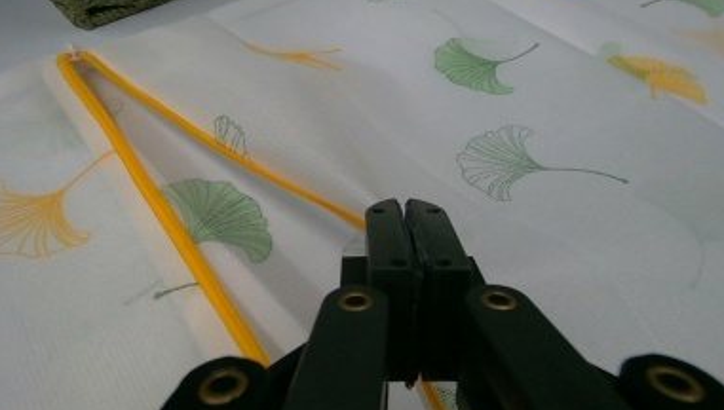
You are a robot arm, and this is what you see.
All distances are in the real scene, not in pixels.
what is distance between pixel (483, 367) and pixel (664, 382) 2 cm
Could you tell me how far apart pixel (124, 401) and pixel (122, 287) really are? 4 cm
At what distance from the camera does pixel (664, 382) appear? 5 cm
Can you estimate how far pixel (316, 35) is from pixel (82, 135)? 14 cm
Give me the range from the camera to pixel (295, 59). 23 cm
What's the z-distance of pixel (82, 135) from the camera? 19 cm
Pixel (122, 287) and pixel (124, 401): which of them is farther from the lens? pixel (122, 287)
Distance of pixel (316, 35) from the lens? 25 cm
